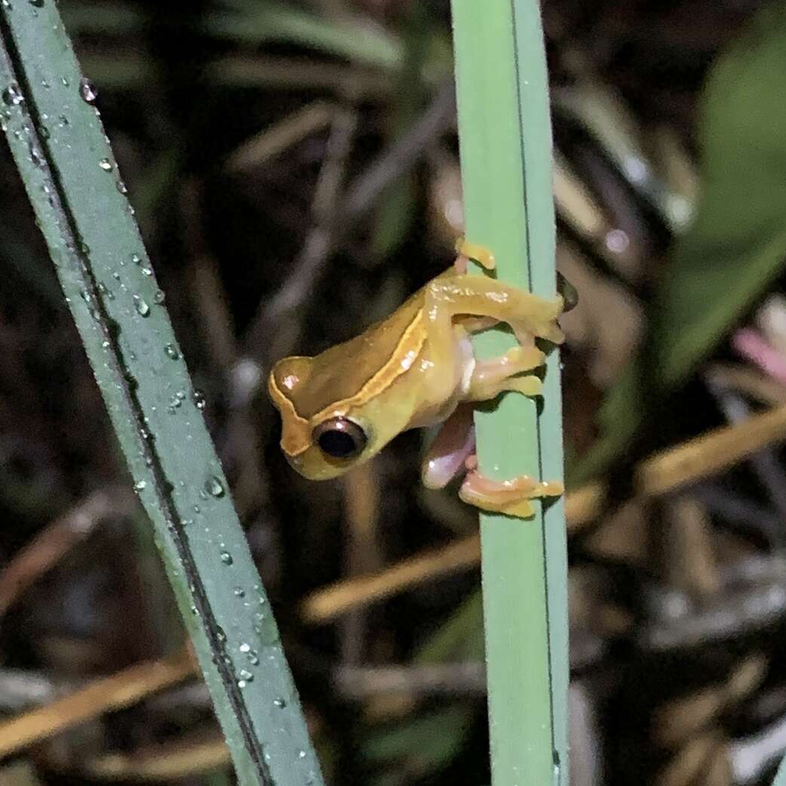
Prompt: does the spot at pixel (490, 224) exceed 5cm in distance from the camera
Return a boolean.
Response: true

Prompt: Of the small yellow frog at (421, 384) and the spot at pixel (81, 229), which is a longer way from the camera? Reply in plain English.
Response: Between the spot at pixel (81, 229) and the small yellow frog at (421, 384), the one that lies farther from the camera is the small yellow frog at (421, 384).

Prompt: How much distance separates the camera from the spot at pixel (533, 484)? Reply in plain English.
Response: Judging by eye, the spot at pixel (533, 484) is 11.3cm from the camera.

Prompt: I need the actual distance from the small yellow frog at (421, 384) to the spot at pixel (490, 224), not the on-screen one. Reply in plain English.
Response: The estimated distance from the spot at pixel (490, 224) to the small yellow frog at (421, 384) is 2.2cm.

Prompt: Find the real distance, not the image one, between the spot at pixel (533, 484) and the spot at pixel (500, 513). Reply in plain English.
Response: From the spot at pixel (533, 484) to the spot at pixel (500, 513) it is 0.3cm.

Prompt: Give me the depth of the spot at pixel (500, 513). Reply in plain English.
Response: From the lens, the spot at pixel (500, 513) is about 11.2cm away.

